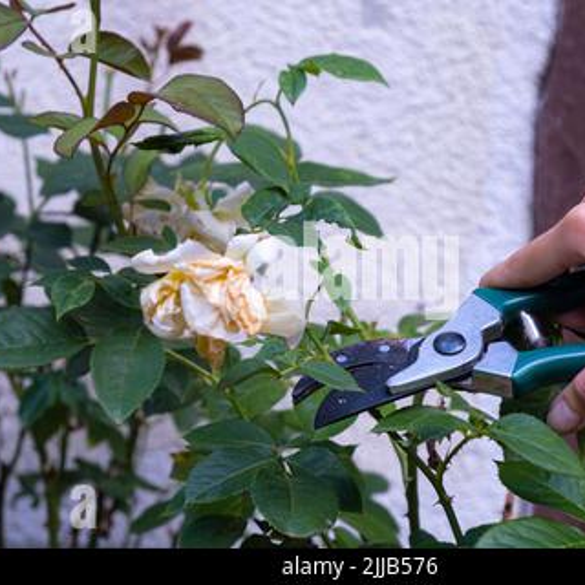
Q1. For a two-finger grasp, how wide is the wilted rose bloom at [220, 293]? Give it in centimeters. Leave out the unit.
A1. 7.0

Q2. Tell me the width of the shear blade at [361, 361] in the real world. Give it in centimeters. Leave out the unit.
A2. 1.8

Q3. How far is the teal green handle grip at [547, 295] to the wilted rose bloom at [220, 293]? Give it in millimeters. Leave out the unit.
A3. 154

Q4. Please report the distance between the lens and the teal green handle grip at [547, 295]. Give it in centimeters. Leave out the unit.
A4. 99.3

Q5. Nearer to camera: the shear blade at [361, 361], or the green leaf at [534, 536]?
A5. green leaf

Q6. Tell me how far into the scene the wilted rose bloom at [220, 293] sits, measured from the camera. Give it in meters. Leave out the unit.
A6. 0.943

